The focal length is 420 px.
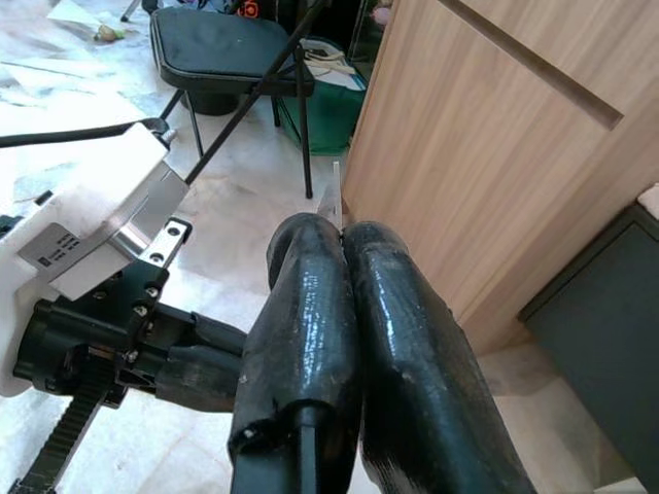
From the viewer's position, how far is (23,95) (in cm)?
138.5

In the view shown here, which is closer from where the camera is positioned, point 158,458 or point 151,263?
point 151,263

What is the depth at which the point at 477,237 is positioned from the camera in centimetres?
74.3

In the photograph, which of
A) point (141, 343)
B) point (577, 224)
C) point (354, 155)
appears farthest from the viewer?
point (354, 155)

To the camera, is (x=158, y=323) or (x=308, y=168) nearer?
(x=158, y=323)

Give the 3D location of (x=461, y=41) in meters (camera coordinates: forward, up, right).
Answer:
(0.714, 0.345, 0.236)

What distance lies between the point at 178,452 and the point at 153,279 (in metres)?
0.74

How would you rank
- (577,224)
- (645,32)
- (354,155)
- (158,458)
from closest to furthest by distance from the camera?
1. (645,32)
2. (577,224)
3. (158,458)
4. (354,155)

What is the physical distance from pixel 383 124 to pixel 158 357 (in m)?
0.89

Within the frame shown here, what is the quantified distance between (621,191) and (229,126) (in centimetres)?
83.9

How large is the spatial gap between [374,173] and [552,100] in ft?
1.65

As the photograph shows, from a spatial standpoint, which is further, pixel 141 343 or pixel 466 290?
pixel 466 290

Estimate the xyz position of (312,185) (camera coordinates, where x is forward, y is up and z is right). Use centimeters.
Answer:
(126.7, 16.6, -4.3)

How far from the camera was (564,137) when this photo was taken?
1.844ft

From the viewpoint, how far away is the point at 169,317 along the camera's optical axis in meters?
0.17

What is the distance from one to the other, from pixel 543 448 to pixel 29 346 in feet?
3.43

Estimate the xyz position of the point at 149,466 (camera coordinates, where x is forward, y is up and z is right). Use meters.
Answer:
(0.744, -0.412, -0.320)

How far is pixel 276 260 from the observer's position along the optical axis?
0.09m

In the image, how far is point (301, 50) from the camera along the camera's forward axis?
967mm

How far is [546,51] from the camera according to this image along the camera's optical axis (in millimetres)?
569

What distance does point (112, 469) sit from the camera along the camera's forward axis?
28.72 inches

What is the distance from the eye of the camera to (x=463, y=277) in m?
0.79

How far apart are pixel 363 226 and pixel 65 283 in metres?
0.10
